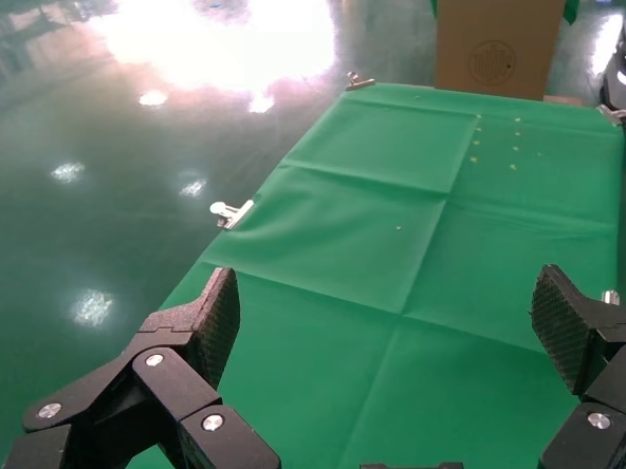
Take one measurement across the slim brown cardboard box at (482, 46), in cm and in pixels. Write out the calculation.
True span ≈ 37.1 cm
Edges: (436, 45), (553, 49)
Span in the image = √((553 − 436)² + (49 − 45)²) = 117 px
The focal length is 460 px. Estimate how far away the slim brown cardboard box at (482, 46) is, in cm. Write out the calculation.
Depth = focal length × true span / span in the image = 460 × 37.1 / 117 = 145.9 cm
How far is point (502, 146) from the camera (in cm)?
87.7
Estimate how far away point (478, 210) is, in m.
0.76
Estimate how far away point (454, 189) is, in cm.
79.6
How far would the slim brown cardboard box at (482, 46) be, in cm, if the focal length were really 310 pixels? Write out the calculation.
Depth = focal length × true span / span in the image = 310 × 37.1 / 117 = 98.3 cm
